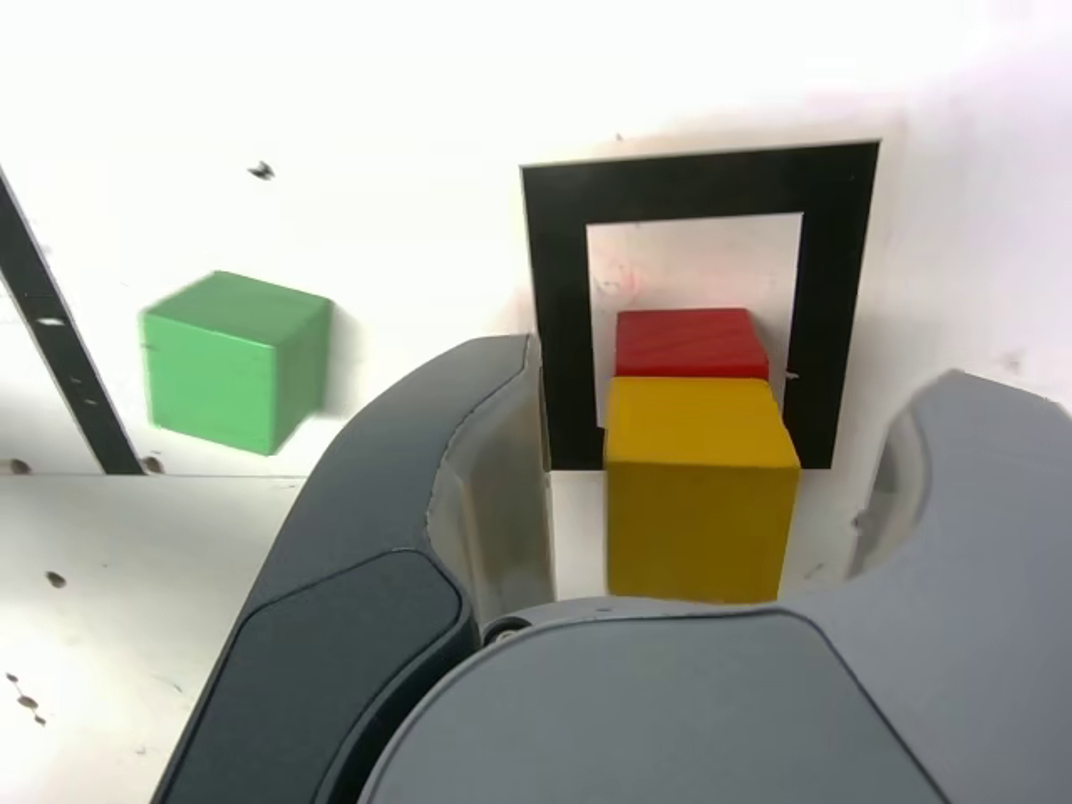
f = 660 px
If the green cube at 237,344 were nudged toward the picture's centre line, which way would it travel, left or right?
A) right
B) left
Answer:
A)
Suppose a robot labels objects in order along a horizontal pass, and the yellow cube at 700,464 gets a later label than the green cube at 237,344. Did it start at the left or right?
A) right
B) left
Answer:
B)
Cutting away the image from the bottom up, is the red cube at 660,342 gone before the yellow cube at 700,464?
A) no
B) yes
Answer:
A)
